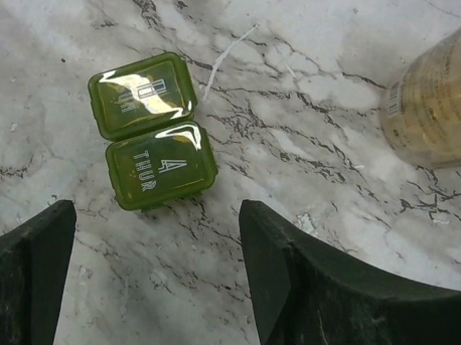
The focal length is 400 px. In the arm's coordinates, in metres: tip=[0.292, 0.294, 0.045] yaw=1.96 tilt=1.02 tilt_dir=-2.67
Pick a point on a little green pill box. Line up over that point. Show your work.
Little green pill box: pixel (154, 136)
Going straight down, the gripper lands at: (159, 207)
Error right in the image ~ -0.001 m
Error up in the image ~ 0.029 m
Image right, in the arm's axes = (cos(yaw), sin(yaw)) = (cos(1.96), sin(1.96)) = (-0.379, 0.925)
Image up, in the arm's axes = (-sin(yaw), cos(yaw)) = (-0.925, -0.379)
Move = error right * image right + error up * image up = -0.001 * (-0.379, 0.925) + 0.029 * (-0.925, -0.379) = (-0.026, -0.012) m
New position = tip + move = (0.292, 0.294) + (-0.026, -0.012) = (0.266, 0.282) m
Length of the move = sqrt((-0.026)**2 + (-0.012)**2) = 0.029 m
Lined up already (within 0.02 m)? 0.029 >= 0.02, so no
